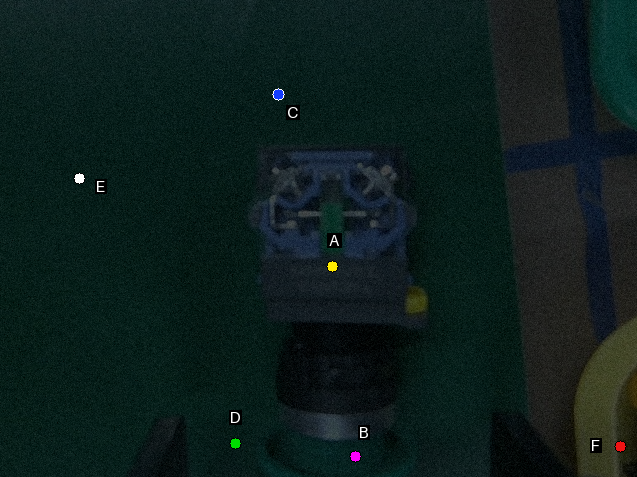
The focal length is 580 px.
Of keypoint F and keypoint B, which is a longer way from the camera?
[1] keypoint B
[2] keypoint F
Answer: [2]
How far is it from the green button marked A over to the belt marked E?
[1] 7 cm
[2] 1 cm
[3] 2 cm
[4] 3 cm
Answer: [1]
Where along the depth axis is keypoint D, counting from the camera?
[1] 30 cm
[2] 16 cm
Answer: [2]
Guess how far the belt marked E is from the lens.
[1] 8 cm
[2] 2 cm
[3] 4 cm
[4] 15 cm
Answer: [4]
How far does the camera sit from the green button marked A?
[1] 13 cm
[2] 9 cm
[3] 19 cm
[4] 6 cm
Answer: [1]
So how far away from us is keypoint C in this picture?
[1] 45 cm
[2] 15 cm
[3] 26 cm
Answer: [2]
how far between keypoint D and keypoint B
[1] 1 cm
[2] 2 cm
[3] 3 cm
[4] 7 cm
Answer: [3]
